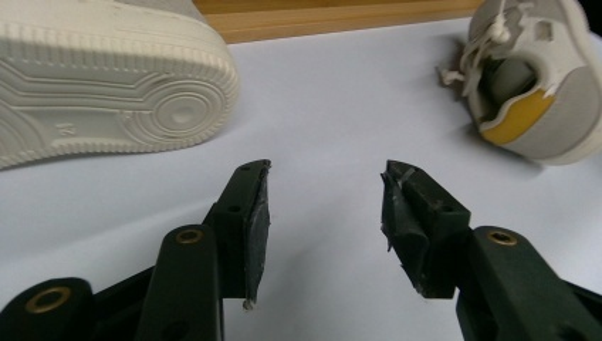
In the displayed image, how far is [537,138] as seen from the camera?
0.617 feet

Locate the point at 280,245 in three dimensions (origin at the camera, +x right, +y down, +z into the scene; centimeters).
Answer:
(-0.9, 3.3, 13.6)

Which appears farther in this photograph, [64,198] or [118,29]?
[64,198]

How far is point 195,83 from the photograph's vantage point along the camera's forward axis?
0.384ft

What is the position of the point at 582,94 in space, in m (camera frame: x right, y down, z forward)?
(0.164, -0.044, 0.178)

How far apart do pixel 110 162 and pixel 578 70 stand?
263mm

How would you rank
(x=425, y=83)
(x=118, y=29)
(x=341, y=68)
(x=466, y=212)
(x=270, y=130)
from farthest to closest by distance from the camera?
(x=425, y=83) → (x=341, y=68) → (x=270, y=130) → (x=118, y=29) → (x=466, y=212)

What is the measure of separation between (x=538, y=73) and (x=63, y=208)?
25.6 cm

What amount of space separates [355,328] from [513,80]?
0.204m

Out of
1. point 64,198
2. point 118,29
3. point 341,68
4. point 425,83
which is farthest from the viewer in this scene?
point 425,83

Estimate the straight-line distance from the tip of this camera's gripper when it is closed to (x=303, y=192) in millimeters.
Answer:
43

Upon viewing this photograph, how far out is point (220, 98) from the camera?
13.1cm

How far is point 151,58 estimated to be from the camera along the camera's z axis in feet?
0.334

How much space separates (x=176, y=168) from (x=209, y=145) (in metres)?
0.021

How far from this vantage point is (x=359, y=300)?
0.132 m

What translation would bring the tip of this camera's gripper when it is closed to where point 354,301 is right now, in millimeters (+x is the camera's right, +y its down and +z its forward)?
(13, 48, 18)

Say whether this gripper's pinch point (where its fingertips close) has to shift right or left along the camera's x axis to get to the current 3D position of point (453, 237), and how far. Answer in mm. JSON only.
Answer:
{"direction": "right", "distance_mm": 27}

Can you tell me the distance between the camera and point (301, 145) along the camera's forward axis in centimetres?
17.3

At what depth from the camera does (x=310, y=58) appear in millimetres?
221

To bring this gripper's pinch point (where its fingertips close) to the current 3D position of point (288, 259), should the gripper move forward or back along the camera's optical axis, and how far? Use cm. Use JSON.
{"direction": "forward", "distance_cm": 2.0}

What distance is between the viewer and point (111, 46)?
0.095 metres

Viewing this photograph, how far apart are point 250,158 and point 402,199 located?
0.294 feet

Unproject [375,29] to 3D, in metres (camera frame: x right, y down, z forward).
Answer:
(0.066, -0.126, 0.274)

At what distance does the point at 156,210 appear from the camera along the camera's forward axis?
0.426ft

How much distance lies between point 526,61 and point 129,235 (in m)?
0.242

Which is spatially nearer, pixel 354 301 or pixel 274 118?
pixel 354 301

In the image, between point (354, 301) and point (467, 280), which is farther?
point (354, 301)
